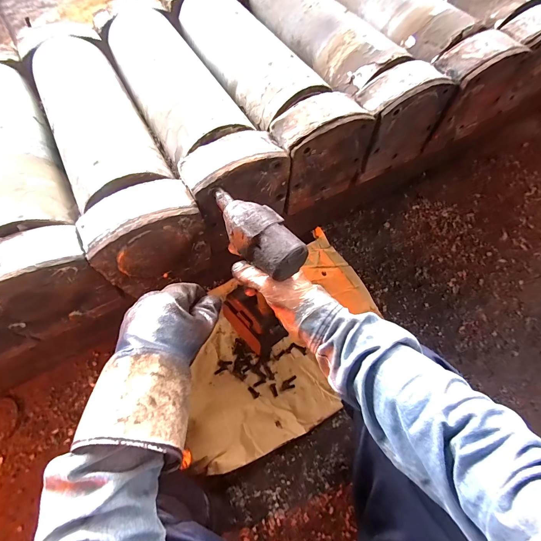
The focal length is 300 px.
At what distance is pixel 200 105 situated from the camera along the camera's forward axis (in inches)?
18.74

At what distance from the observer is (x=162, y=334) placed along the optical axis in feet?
0.989

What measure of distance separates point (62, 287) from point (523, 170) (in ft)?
4.624

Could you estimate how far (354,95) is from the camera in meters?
0.519

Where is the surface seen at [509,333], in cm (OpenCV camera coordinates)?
(64.5, 17.1, 84.8)

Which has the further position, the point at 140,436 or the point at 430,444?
the point at 430,444

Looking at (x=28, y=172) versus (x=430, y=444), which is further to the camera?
(x=28, y=172)

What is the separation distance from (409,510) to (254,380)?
0.460m

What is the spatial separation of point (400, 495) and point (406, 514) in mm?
18

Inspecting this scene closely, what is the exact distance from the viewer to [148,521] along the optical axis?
0.246 meters

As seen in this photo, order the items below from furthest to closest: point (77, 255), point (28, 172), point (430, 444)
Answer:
point (28, 172) → point (77, 255) → point (430, 444)

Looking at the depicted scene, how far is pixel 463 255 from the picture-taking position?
93.8 centimetres

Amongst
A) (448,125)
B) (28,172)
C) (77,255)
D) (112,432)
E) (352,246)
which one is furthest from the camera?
(352,246)

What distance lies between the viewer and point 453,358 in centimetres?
80.2

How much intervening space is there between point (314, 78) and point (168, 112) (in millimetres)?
244

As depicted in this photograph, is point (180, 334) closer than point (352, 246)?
Yes

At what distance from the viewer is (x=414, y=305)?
2.829ft

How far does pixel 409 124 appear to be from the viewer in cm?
54.3

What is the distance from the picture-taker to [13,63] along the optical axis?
57.9 centimetres

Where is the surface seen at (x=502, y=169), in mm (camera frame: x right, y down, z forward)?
(812, -353, 1092)

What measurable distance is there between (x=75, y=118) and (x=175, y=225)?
302 millimetres

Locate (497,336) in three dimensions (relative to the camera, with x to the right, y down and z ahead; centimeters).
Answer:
(61.0, 17.9, 84.2)

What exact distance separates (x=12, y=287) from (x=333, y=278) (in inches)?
27.64
